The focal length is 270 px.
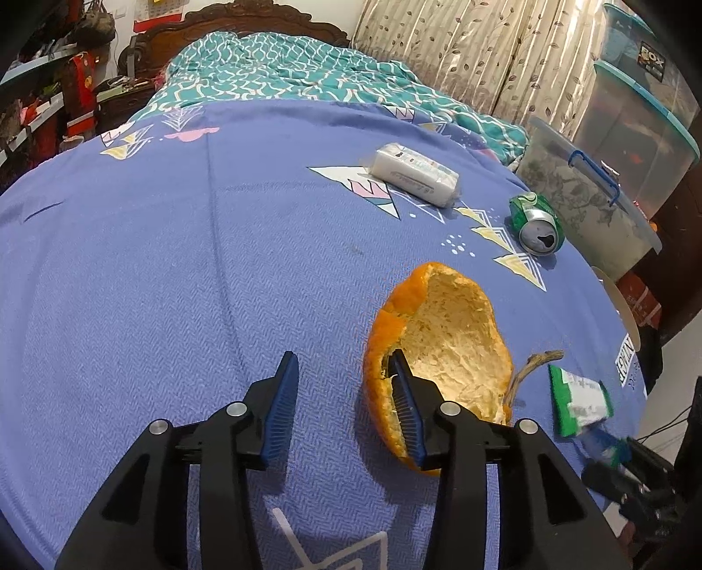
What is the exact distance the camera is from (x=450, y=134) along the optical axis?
0.504 m

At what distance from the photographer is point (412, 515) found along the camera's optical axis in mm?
94

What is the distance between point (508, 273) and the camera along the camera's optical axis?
23.3cm

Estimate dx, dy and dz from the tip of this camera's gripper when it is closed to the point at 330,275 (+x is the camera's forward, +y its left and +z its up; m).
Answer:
(0.043, 0.009, 0.048)

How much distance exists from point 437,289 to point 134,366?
0.153 meters

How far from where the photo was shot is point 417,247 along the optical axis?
0.709 ft

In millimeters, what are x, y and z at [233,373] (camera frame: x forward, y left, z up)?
(119, 53, -38)

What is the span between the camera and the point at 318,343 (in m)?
0.141

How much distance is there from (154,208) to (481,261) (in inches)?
11.60

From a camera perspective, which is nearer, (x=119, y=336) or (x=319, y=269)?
(x=119, y=336)

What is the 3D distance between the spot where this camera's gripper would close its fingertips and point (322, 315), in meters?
0.034

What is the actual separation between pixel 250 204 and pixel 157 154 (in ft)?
0.606

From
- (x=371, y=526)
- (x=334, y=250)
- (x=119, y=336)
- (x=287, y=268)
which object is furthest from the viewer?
(x=334, y=250)

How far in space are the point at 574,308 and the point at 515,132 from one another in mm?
784

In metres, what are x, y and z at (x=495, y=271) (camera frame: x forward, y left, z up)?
(0.228, -0.144, 0.023)

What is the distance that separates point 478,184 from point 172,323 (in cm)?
44.6

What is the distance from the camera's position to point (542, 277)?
251mm

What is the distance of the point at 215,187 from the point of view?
209 millimetres

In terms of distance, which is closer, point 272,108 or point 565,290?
point 565,290

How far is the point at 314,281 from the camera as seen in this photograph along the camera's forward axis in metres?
0.167

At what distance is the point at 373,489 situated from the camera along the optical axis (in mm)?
100

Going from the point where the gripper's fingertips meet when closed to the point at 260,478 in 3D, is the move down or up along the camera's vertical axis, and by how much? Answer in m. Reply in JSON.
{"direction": "down", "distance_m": 0.044}

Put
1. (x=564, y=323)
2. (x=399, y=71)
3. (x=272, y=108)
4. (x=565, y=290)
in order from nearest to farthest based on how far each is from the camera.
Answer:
(x=564, y=323)
(x=565, y=290)
(x=272, y=108)
(x=399, y=71)

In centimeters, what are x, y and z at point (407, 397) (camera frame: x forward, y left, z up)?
(8.4, -2.1, -3.4)

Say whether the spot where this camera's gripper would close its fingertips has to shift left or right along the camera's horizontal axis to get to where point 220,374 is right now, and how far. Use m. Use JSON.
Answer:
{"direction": "left", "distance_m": 0.060}

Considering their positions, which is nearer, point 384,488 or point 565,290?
point 384,488

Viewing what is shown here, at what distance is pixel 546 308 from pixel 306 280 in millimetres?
234
